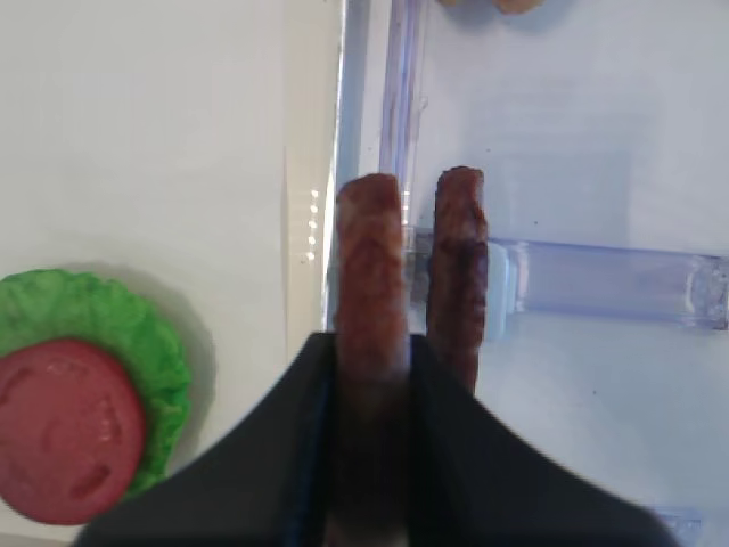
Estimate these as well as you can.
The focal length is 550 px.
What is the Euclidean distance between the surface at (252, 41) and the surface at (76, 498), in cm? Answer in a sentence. A string stretched from the surface at (252, 41) to the surface at (76, 498) would measure 22 centimetres.
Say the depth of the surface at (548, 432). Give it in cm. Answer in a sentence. The camera is separated from the surface at (548, 432) by 27 centimetres.
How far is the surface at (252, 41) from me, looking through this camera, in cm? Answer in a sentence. From where the picture was taken, the surface at (252, 41) is about 26 centimetres away.
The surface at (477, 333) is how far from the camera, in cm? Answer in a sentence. The distance from the camera to the surface at (477, 333) is 17 centimetres.
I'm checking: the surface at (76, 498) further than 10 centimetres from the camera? yes
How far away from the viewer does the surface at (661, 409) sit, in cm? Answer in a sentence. Relative to the camera, the surface at (661, 409) sits at a depth of 27 centimetres.
